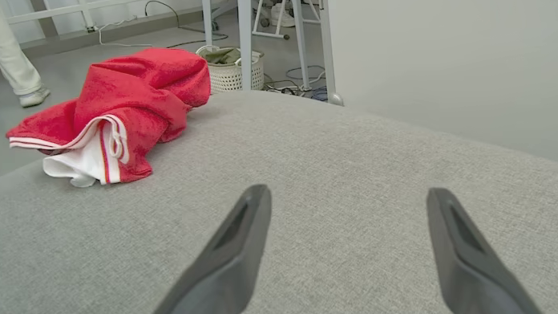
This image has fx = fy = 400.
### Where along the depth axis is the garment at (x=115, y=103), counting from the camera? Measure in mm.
434 mm

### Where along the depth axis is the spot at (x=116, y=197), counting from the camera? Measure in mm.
381 mm

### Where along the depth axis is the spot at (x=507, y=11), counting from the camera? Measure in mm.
501 mm

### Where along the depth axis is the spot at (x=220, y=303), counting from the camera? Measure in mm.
78 mm

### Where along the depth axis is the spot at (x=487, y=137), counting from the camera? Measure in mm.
600 mm

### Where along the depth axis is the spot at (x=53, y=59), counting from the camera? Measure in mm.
2720 mm

